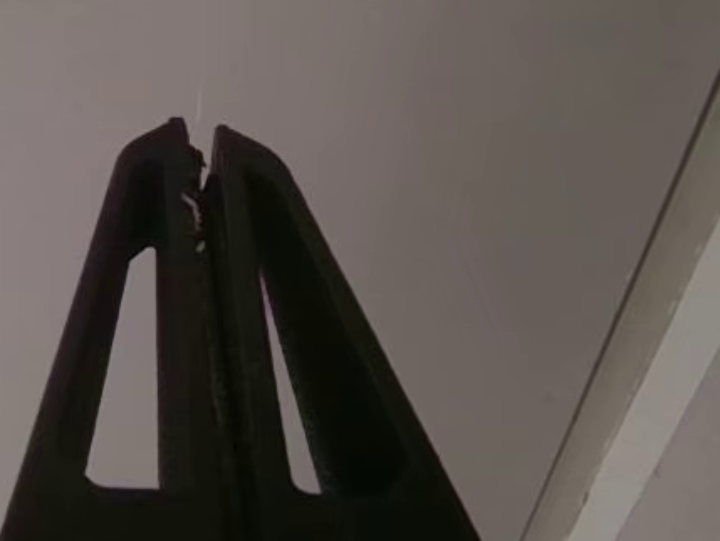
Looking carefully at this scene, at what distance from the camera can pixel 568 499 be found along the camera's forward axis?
795mm

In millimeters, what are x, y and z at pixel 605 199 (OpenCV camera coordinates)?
(121, -38, 604)

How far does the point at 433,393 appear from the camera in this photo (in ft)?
2.29

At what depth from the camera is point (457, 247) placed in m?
0.61

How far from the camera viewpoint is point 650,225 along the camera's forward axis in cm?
62.2

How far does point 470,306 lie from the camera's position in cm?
64.4

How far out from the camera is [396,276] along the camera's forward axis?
0.61 m

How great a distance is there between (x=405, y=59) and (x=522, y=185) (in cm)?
10.6

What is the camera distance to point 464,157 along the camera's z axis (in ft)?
1.85

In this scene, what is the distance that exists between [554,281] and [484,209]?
0.247ft

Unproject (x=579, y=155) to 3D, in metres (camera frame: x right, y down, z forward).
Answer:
(0.105, -0.058, 0.577)

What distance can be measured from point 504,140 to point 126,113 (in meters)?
0.19

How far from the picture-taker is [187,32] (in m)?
0.48

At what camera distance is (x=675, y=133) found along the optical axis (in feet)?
1.90

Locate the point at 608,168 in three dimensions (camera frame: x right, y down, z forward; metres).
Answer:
(0.120, -0.053, 0.588)

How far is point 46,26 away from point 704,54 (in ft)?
0.99
